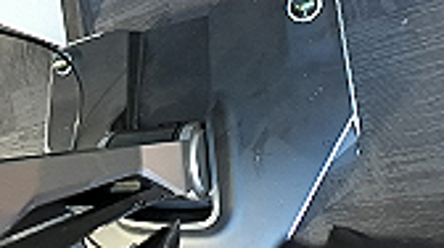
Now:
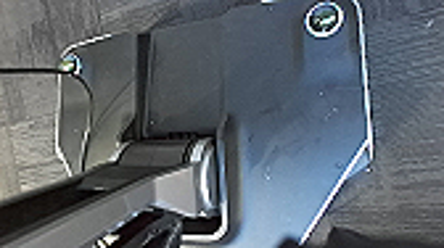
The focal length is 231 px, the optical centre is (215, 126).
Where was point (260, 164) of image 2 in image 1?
[250, 147]
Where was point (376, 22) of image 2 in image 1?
[355, 22]
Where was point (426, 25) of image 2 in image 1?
[402, 22]
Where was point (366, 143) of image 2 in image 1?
[352, 118]
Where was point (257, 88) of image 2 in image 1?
[244, 73]
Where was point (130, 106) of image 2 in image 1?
[121, 99]
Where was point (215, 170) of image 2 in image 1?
[205, 152]
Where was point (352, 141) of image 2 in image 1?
[339, 117]
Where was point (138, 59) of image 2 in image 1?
[129, 54]
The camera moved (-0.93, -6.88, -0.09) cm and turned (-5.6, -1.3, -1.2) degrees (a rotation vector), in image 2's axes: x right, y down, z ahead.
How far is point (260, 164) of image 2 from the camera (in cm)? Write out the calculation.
In image 1: (250, 147)
Lens distortion: small
Corrected for the turn = (250, 147) rotated by (5.6, 1.3, 1.2) degrees = (255, 125)
Shift in y = 125 - 164 = -39 px
Pixels from centre = 125 - 126 = -1 px
Depth = (focal length * move down - pixels from centre * move ahead) / shift = (231 * (-6.88) - (-1) * (-0.09)) / (-39) = (-1589.28 - 0.09) / (-39) = -1589.37 / (-39) = 40.8 cm
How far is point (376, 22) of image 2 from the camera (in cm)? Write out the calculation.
In image 1: (355, 22)
Lens distortion: small
Corrected for the turn = (355, 22) rotated by (5.6, 1.3, 1.2) degrees = (372, -5)
Shift in y = -5 - 22 = -27 px
Pixels from centre = -5 - 126 = -131 px
Depth = (focal length * move down - pixels from centre * move ahead) / shift = (231 * (-6.88) - (-131) * (-0.09)) / (-27) = (-1589.28 - 11.79) / (-27) = -1601.07 / (-27) = 59.3 cm
